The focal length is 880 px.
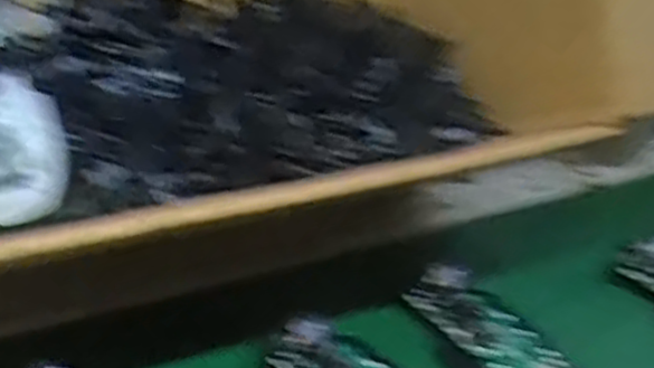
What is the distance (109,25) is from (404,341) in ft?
0.87

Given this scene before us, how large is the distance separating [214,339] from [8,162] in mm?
283

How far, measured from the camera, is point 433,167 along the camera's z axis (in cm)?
50.7

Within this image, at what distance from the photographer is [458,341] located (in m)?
0.54

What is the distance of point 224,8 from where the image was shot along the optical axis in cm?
64.2

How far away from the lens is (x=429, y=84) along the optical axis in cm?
64.0

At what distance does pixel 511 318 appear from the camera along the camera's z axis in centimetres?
57.0

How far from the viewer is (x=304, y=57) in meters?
0.61

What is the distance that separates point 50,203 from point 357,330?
8.65 inches

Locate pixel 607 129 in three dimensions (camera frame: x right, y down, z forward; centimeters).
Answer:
(16.7, -3.2, 57.6)

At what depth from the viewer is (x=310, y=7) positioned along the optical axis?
66.4cm

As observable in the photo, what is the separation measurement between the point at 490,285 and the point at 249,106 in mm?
203

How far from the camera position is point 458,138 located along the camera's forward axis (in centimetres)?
54.5

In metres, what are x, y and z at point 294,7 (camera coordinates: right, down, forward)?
(-0.026, -0.127, 0.658)

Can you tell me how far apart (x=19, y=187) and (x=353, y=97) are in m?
0.26

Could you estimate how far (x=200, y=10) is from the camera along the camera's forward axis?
637 millimetres

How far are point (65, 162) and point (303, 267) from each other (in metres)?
0.24

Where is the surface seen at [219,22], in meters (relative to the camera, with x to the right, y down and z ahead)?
(-0.076, -0.112, 0.625)
